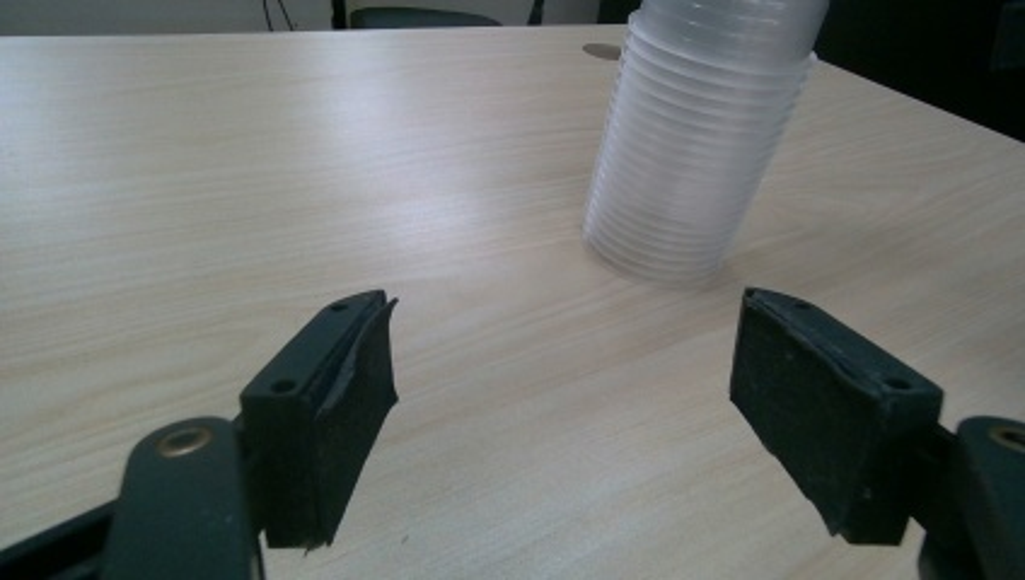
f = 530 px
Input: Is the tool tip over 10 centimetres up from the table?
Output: no
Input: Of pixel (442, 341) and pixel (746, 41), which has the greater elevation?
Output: pixel (746, 41)
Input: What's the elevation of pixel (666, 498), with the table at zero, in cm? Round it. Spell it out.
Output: zero centimetres
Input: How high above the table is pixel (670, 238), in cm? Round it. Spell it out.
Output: three centimetres
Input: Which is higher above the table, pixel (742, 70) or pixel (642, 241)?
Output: pixel (742, 70)
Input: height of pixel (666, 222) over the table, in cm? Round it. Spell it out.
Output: three centimetres
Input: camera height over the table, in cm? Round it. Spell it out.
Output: fifteen centimetres
